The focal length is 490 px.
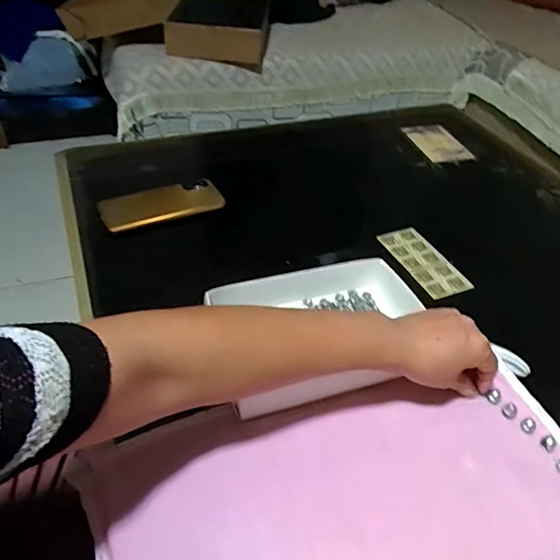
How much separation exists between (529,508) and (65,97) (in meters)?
1.370

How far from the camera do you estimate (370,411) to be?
1.432 ft

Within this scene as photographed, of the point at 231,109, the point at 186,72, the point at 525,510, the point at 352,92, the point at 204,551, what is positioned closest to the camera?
the point at 204,551

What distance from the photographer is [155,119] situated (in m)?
1.140

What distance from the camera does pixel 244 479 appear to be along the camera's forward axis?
388 millimetres

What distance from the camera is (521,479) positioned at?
1.333ft

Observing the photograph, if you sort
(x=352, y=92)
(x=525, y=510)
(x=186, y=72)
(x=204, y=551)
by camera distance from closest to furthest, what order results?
(x=204, y=551), (x=525, y=510), (x=186, y=72), (x=352, y=92)

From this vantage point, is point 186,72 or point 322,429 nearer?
point 322,429

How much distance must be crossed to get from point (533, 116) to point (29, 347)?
55.85 inches

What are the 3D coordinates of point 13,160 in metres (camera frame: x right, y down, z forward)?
(-0.679, -0.305, 1.237)

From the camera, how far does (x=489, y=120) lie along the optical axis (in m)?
1.485

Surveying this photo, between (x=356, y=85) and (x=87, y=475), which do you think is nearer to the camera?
(x=87, y=475)

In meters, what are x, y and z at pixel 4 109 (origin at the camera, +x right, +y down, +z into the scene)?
(-0.777, -0.482, 1.372)

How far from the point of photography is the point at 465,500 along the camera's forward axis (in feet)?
1.282

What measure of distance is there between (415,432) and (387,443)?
0.030m

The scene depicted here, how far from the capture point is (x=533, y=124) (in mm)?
1318

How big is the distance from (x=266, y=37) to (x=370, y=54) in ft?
1.028

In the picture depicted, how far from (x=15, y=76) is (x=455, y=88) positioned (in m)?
1.241

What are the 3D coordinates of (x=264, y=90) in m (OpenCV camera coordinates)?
(-0.040, -0.473, 1.212)

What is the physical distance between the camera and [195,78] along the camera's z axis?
110.6cm

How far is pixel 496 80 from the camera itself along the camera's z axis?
1.397 metres

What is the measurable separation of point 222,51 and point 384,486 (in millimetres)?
1010

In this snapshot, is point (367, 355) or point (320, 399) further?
point (320, 399)
